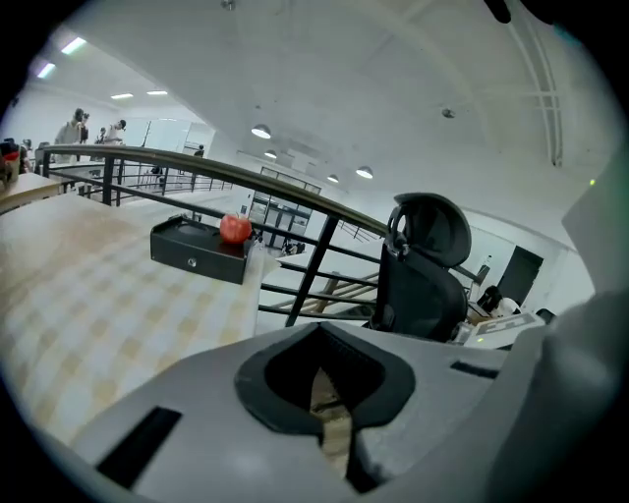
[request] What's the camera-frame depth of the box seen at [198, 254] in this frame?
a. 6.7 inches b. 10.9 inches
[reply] b. 10.9 inches
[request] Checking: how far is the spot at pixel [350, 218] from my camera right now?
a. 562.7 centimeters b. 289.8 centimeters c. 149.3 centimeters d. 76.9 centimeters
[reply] d. 76.9 centimeters
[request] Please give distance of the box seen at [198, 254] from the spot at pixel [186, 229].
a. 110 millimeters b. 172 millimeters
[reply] a. 110 millimeters
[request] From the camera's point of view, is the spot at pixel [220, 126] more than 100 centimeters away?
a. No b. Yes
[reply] b. Yes
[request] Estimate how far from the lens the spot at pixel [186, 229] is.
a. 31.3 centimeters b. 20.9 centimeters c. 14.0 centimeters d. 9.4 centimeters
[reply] a. 31.3 centimeters
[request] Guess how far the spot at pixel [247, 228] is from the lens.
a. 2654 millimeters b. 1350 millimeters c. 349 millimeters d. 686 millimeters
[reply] c. 349 millimeters
